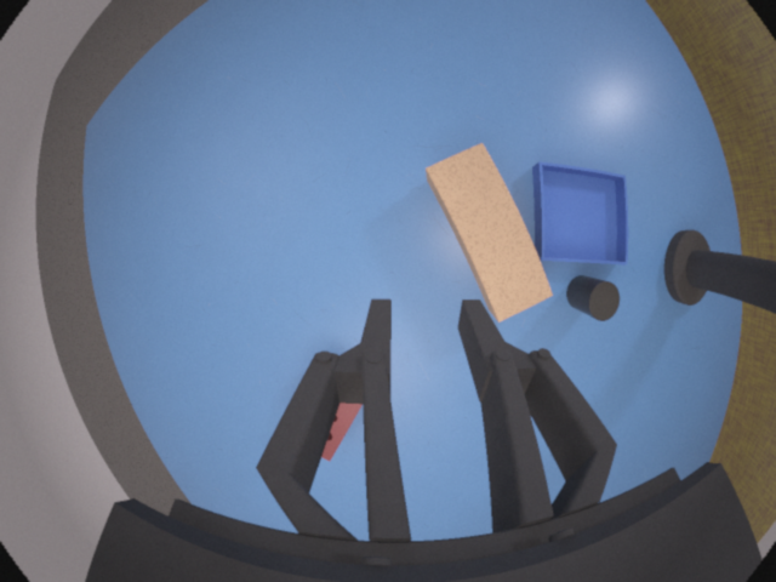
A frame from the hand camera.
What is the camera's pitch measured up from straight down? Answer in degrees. about 13°
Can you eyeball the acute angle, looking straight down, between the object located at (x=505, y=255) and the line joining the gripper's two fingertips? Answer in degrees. about 63°
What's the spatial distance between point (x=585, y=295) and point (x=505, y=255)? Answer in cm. about 8.6 centimetres
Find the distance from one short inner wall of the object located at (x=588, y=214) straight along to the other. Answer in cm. about 9.6 centimetres
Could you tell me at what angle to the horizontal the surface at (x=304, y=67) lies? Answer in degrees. about 0°
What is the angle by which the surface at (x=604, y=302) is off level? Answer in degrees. about 0°
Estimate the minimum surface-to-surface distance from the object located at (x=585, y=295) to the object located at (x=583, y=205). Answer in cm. about 1.4 centimetres
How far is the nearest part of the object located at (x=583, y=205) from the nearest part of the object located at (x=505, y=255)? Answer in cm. about 1.0 centimetres
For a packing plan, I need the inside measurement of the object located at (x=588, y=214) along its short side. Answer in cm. about 8.5 centimetres
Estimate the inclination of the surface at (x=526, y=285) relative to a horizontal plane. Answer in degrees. about 0°
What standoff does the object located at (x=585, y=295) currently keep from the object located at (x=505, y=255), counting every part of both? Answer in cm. about 3.5 centimetres
